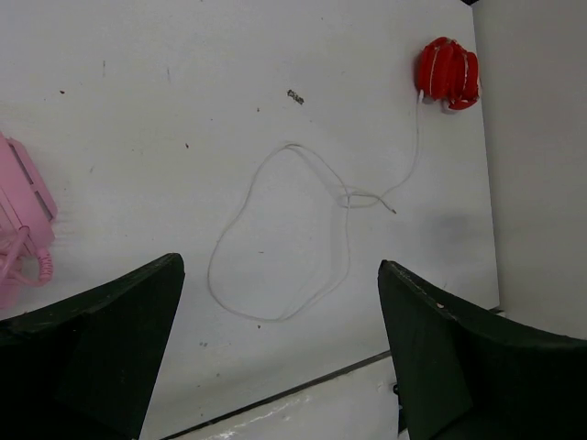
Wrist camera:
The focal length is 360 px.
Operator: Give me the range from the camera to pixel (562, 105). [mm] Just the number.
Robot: 721
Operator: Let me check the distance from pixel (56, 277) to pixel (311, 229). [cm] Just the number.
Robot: 29.7
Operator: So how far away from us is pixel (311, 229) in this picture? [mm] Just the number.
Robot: 494
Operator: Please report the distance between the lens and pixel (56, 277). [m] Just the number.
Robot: 0.315
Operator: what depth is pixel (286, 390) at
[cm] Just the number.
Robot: 45.3
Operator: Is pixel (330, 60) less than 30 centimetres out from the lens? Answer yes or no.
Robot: no
